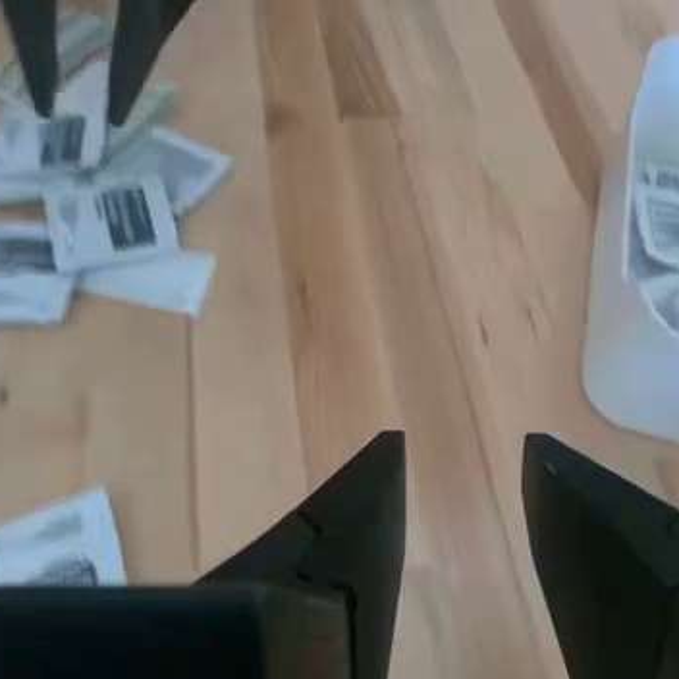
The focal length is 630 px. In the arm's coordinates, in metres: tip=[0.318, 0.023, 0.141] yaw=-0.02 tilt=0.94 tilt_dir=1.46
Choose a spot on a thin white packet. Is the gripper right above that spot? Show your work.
Thin white packet: pixel (8, 288)
Where the gripper would land: (393, 611)
Error right in the image ≈ -0.180 m
Error up in the image ≈ 0.132 m
Image right, in the arm's axes = (cos(yaw), sin(yaw)) = (cos(-0.02), sin(-0.02)) = (1.000, -0.020)
Image up, in the arm's axes = (-sin(yaw), cos(yaw)) = (0.020, 1.000)
Move = error right * image right + error up * image up = -0.180 * (1.000, -0.020) + 0.132 * (0.020, 1.000) = (-0.177, 0.136) m
Target = tip + move = (0.318, 0.023) + (-0.177, 0.136) = (0.141, 0.159) m
Length of the move = sqrt((-0.177)^2 + 0.136^2) = 0.223 m
Lined up (within 0.02 m)? 0.223 >= 0.02, so no
